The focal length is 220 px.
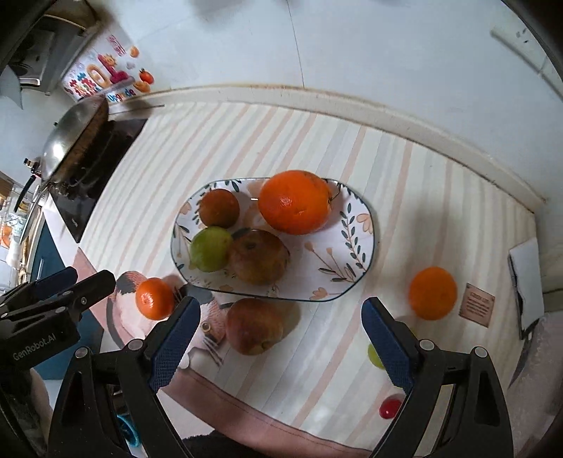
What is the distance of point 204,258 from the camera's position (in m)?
0.249

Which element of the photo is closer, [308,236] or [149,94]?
[308,236]

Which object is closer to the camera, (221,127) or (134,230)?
(134,230)

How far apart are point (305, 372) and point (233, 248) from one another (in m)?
0.180

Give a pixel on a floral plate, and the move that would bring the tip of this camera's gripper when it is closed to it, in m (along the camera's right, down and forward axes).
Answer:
[348, 271], offset (0.080, 0.002, 0.120)

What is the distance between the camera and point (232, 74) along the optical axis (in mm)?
341

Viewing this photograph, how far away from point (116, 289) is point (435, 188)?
591 millimetres

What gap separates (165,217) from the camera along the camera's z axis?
349mm

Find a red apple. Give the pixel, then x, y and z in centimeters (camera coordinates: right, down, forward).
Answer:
(253, 325), at (-2.7, 8.8, 20.9)

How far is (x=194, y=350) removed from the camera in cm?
26.9

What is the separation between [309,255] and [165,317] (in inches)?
8.78

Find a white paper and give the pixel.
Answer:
[528,282]

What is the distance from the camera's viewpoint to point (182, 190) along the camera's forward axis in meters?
0.358

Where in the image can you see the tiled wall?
(352, 46)

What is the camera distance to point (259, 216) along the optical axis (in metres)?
0.303

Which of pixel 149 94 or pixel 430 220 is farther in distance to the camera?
pixel 149 94

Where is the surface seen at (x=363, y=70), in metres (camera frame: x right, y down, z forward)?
(0.125, -0.254, 0.236)

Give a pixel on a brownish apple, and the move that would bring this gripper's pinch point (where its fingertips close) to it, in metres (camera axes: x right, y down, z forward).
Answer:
[259,256], offset (-0.023, -0.019, 0.098)

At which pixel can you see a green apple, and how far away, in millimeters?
(210, 248), 247 millimeters

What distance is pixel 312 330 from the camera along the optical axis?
0.252 m

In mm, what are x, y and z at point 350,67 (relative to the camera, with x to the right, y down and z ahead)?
(108, -262, 241)

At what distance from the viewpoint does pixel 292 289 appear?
0.833 ft

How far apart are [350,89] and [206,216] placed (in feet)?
1.001
